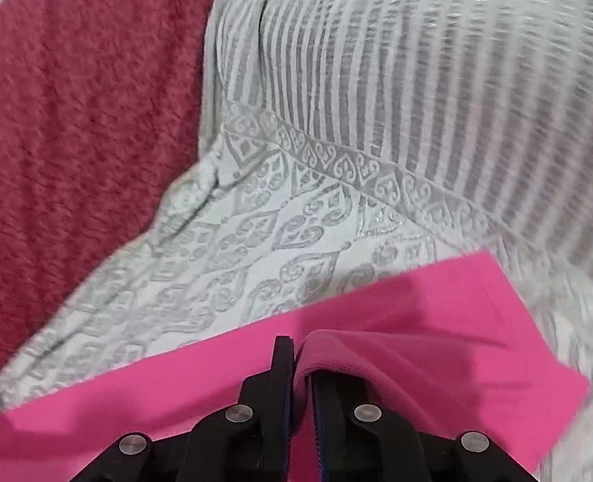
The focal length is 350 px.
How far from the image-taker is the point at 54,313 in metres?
0.439

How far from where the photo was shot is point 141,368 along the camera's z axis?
0.314 m

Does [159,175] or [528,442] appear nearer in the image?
[528,442]

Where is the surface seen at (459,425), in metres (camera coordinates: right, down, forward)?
(0.089, 0.100, 0.153)

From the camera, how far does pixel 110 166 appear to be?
0.427 metres

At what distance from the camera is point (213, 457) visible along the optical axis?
0.059 meters

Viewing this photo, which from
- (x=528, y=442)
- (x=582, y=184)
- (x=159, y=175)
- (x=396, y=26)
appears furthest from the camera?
(x=159, y=175)

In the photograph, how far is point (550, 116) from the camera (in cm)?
16.1

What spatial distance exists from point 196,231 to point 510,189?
37.4 cm

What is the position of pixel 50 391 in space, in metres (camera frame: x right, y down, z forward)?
(-0.334, 0.199, 0.345)

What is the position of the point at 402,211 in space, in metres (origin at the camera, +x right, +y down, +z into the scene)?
(0.098, -0.028, 0.309)

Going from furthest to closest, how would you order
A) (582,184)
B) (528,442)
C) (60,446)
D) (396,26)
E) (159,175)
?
(159,175), (60,446), (396,26), (582,184), (528,442)

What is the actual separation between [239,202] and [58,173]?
268mm

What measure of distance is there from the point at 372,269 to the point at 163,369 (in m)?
0.221

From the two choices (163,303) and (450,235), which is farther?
(163,303)

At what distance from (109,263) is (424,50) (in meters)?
0.480

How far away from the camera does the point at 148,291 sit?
0.407 meters

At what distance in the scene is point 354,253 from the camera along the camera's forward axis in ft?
1.017

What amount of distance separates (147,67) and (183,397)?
418mm

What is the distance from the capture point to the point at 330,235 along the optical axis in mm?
341

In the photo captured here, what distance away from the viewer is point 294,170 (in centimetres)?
42.9

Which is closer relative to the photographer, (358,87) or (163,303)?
(358,87)

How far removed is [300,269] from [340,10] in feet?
0.833
